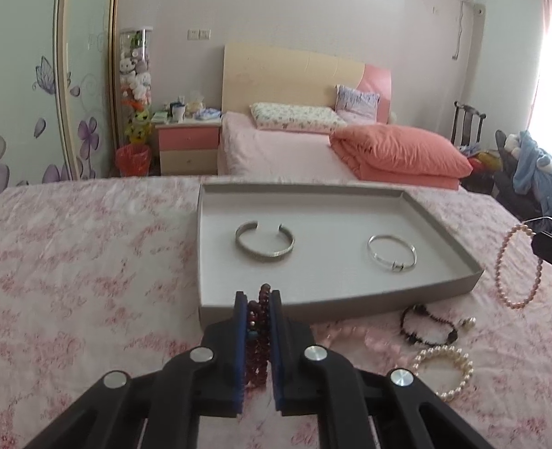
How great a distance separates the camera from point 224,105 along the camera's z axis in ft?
6.582

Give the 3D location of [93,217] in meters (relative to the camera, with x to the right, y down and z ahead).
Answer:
(-0.246, -0.011, 0.324)

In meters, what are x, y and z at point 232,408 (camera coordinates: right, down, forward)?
(-0.010, 0.048, 0.061)

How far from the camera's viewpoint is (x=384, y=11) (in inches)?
72.40

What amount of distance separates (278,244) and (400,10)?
9.103 ft

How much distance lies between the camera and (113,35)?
150.1 cm

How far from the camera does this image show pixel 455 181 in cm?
132.1

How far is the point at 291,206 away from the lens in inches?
15.61

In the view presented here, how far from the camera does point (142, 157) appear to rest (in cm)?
174.8

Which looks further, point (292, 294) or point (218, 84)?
point (218, 84)

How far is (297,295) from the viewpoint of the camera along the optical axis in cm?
26.2

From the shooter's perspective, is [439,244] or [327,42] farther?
[327,42]

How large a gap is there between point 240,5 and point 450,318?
2308 mm

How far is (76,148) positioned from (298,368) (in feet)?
5.612

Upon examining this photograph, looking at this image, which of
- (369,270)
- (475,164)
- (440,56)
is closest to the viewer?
(369,270)

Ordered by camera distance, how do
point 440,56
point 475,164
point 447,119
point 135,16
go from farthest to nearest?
point 447,119, point 440,56, point 475,164, point 135,16

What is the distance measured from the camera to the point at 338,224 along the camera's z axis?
1.234ft

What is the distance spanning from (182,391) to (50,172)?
4.879ft

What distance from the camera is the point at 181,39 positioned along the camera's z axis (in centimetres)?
171.1

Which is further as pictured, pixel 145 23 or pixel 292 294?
pixel 145 23

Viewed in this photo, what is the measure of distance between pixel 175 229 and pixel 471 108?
285.1cm

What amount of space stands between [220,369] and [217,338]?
1.4 cm

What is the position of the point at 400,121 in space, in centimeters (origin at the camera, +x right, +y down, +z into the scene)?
(126.3, -103.2, 251.2)
